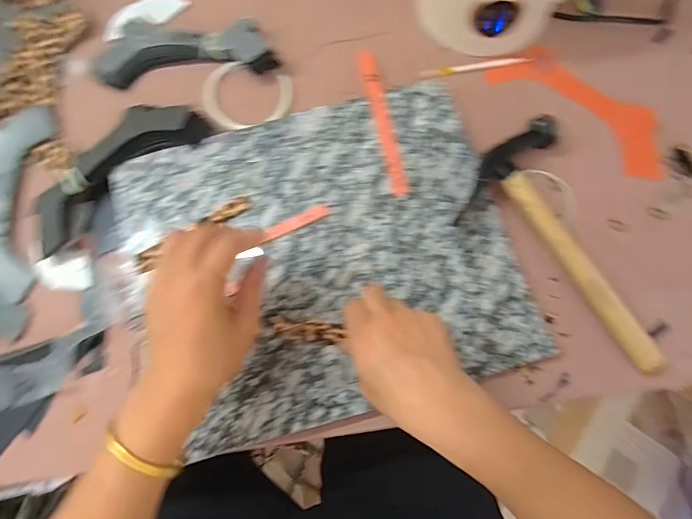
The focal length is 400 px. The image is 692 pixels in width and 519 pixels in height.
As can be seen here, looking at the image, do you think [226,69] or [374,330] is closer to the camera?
[374,330]

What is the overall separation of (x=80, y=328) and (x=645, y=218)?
55.6 centimetres

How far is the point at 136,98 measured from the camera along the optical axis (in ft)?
1.465

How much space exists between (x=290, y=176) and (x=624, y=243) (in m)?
0.334

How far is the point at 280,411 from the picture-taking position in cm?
34.6

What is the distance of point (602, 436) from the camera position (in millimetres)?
953

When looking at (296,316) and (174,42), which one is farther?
(174,42)

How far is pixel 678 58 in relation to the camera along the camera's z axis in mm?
450

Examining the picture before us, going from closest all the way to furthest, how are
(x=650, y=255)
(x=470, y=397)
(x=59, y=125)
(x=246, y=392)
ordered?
(x=470, y=397)
(x=246, y=392)
(x=650, y=255)
(x=59, y=125)

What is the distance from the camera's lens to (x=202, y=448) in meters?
0.341

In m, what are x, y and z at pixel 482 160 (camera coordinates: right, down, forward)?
(0.136, -0.098, 0.402)

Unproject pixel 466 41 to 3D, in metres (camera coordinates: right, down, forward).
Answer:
(0.138, -0.251, 0.464)

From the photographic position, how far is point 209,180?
40.7 cm

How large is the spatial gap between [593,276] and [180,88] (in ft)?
1.506

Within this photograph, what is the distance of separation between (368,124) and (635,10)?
1.220 feet

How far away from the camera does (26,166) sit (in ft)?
1.381

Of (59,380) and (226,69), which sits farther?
(226,69)

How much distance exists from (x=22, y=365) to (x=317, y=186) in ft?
1.039

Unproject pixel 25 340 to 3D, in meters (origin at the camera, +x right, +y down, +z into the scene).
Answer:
(-0.303, 0.077, 0.382)

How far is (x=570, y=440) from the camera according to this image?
3.135ft

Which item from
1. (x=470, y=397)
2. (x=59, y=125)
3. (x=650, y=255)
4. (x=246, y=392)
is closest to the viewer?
(x=470, y=397)

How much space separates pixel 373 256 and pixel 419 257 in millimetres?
43

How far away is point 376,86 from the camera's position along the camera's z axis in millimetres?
431
